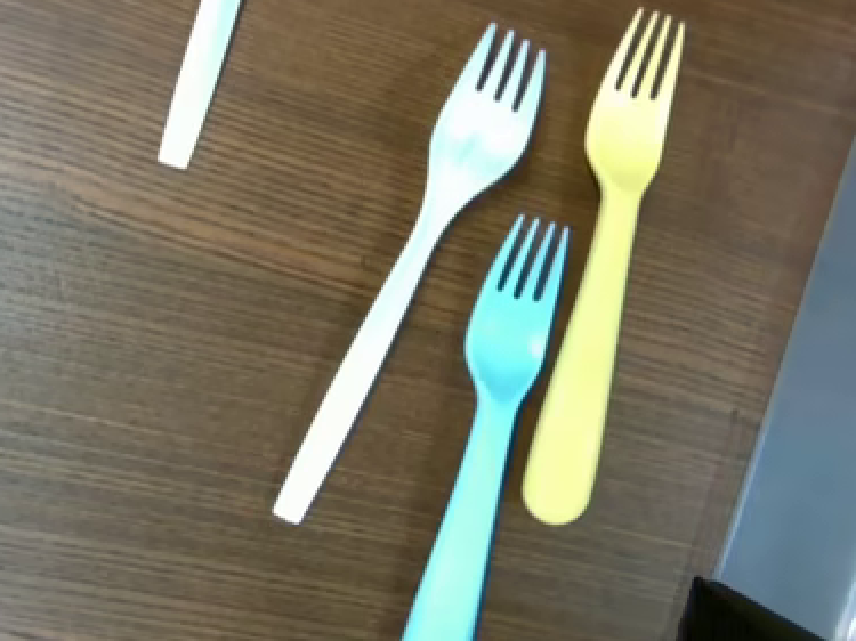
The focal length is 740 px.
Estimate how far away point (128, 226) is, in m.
0.220
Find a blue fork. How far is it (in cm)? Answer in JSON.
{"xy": [485, 480], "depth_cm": 22.6}
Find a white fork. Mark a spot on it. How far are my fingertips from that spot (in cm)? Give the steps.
Where the fingertips would meet: pixel (319, 617), depth ≈ 9.5 cm
White fork: pixel (416, 265), depth ≈ 22.8 cm
Forward = object depth - fingertip depth = 22.8 - 9.5 = 13.3 cm
Right of the fingertips ≈ 2.8 cm
Down from the fingertips ≈ -6.1 cm
Distance = sqrt(forward^2 + right^2 + down^2) = sqrt(13.3^2 + 2.8^2 + (-6.1)^2) = 14.9 cm
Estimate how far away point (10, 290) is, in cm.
21.5
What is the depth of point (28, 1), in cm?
21.7
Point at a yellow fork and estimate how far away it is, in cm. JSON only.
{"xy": [606, 265], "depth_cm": 23.0}
